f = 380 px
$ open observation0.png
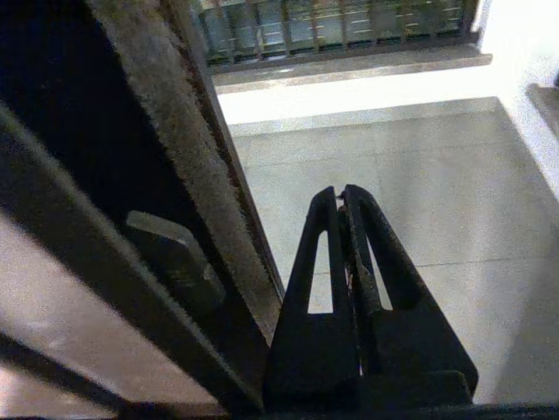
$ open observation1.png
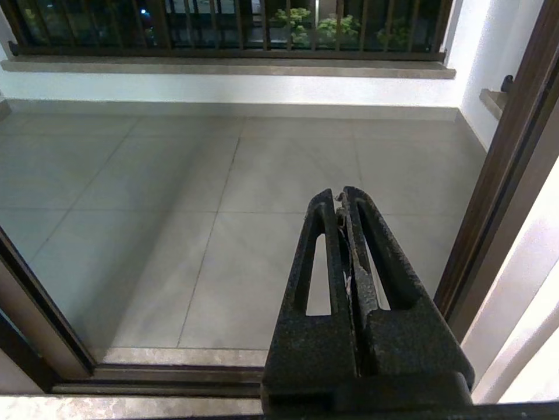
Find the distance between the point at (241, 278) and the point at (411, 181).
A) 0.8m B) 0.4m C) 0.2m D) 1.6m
A

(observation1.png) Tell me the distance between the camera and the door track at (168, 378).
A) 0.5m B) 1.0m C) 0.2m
B

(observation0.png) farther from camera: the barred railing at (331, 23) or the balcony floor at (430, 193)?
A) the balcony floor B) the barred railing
B

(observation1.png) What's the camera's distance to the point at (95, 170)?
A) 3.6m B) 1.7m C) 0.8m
B

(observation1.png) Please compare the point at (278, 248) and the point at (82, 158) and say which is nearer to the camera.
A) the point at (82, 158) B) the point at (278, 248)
B

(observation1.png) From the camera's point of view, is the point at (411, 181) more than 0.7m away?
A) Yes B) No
A

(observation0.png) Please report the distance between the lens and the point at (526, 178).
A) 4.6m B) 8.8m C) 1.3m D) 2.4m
C

